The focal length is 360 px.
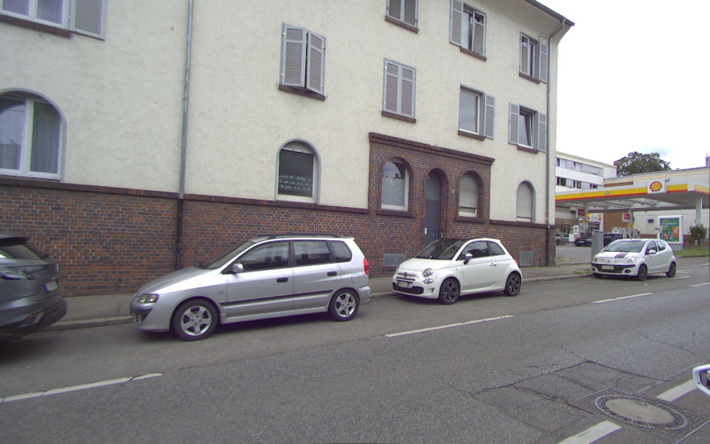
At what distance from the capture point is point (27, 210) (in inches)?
296

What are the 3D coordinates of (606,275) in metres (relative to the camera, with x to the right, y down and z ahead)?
(9.24, 1.80, 13.54)

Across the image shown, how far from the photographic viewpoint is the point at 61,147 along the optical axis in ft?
25.8

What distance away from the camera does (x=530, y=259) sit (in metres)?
16.0

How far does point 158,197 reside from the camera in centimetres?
875

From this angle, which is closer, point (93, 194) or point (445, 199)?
point (93, 194)

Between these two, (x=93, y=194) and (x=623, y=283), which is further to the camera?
(x=623, y=283)

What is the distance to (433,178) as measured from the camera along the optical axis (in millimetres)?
13837

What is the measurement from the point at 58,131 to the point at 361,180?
25.1 feet

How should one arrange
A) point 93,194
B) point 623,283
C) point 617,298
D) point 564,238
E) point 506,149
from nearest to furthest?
point 93,194 → point 617,298 → point 623,283 → point 506,149 → point 564,238

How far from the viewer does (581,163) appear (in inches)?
2214

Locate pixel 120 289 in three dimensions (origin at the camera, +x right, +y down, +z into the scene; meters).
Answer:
(-5.42, 1.42, 8.33)

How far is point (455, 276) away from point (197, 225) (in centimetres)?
641

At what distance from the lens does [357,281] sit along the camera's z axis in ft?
22.2

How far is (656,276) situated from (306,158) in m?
13.0

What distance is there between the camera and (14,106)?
25.9 ft

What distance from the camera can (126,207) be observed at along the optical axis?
27.5 ft

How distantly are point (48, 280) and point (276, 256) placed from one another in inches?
133

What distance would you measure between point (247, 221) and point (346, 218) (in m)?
3.04

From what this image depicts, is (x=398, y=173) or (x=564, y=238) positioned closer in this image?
(x=398, y=173)

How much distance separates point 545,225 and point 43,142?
58.5ft

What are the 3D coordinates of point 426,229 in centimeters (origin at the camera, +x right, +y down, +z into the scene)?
(257, 19, 1350)

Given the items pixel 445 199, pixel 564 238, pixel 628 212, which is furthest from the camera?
pixel 628 212
